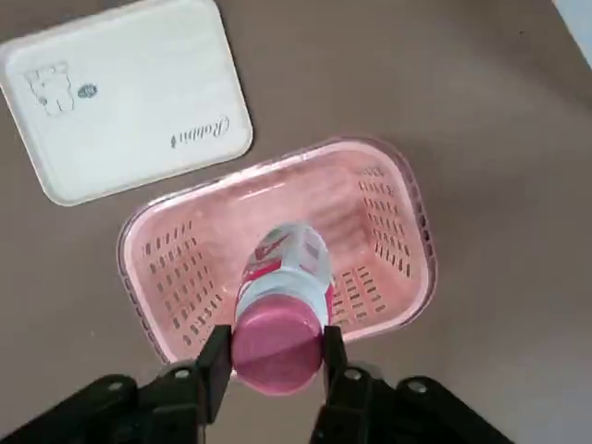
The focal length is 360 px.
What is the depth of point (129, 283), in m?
0.352
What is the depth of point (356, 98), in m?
0.486
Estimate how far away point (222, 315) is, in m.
0.481
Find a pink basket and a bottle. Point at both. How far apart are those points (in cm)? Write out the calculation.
Pink basket: pixel (186, 247), depth ≈ 47.1 cm
Bottle: pixel (282, 314), depth ≈ 14.3 cm
Difference across the image ≈ 14.0 cm
Depth difference = 47.1 − 14.3 = 32.8 cm
Total distance = √(difference across the image² + depth difference²) = √(14.0² + 32.8²) = 35.7 cm
